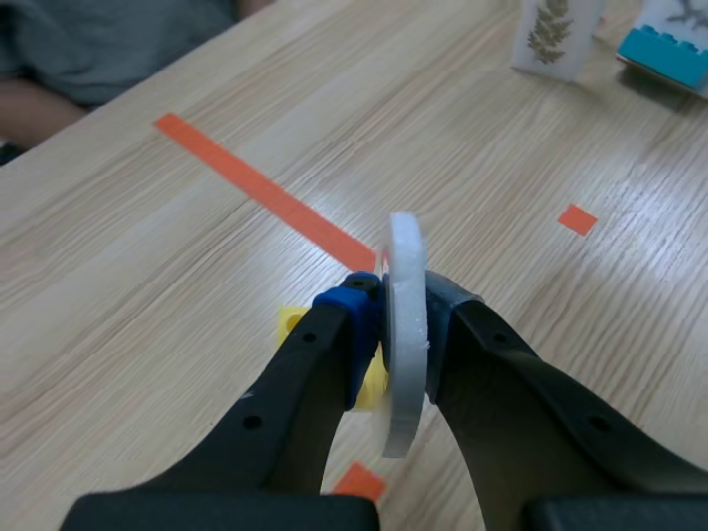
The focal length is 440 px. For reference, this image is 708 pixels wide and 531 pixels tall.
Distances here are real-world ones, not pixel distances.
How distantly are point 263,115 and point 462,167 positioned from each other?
178mm

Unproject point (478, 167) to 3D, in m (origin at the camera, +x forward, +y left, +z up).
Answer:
(0.321, -0.089, 0.080)

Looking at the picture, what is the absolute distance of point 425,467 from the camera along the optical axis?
0.22 m

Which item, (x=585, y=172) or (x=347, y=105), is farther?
(x=347, y=105)

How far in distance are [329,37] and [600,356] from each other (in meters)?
0.38

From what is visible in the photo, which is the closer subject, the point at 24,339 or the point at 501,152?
the point at 24,339

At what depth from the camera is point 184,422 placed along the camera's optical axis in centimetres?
23.9

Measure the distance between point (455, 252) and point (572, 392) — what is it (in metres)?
0.21

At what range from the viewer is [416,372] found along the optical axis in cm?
10.1

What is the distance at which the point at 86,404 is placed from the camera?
0.25 m

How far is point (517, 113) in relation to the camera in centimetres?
34.9

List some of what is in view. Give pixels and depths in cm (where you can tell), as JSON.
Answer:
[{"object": "yellow brick", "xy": [288, 319]}, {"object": "white oval leaf card", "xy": [403, 332], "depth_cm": 10.1}]

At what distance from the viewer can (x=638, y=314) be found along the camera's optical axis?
24.8 centimetres

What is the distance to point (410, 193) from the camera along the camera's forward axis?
31.3 cm

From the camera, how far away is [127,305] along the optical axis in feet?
0.93

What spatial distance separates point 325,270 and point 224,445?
221mm

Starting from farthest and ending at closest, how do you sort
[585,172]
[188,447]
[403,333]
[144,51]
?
1. [144,51]
2. [585,172]
3. [188,447]
4. [403,333]

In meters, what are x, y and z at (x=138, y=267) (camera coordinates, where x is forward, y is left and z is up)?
(0.300, 0.152, 0.006)
